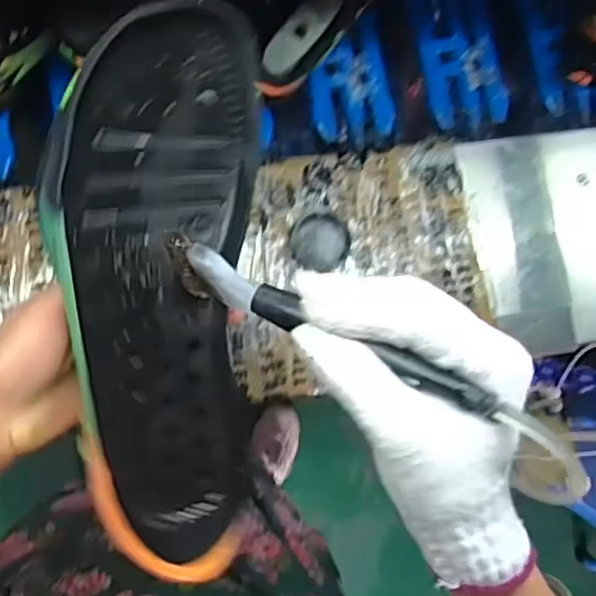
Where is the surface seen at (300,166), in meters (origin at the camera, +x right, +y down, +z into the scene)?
(0.002, -0.137, 0.662)

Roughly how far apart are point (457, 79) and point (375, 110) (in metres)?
0.107

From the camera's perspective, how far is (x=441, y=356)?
0.276m

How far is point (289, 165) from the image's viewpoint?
661 mm

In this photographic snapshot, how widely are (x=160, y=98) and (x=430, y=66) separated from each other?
1.723ft

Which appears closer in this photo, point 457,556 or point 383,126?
point 457,556

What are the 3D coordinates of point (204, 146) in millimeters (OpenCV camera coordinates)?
(-49, -78, 324)

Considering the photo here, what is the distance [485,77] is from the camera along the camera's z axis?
756 millimetres

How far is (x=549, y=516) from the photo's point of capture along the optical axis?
1444 mm

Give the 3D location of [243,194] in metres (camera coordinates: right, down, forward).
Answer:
(-0.029, -0.054, 0.333)

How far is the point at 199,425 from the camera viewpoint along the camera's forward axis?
352 millimetres

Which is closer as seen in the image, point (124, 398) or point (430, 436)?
point (430, 436)

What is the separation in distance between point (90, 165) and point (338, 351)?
0.484ft

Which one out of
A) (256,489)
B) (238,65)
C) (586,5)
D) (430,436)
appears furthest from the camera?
(586,5)

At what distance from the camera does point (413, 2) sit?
760 millimetres

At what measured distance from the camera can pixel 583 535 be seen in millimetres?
1417

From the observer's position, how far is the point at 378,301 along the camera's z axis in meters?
0.287

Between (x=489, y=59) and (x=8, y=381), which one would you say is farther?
(x=489, y=59)

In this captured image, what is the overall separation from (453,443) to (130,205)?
189mm

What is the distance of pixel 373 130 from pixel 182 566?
545mm

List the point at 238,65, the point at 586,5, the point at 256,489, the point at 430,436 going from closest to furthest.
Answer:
the point at 430,436 < the point at 238,65 < the point at 256,489 < the point at 586,5

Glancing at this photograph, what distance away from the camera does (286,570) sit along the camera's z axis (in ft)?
1.721

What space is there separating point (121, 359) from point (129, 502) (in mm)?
77
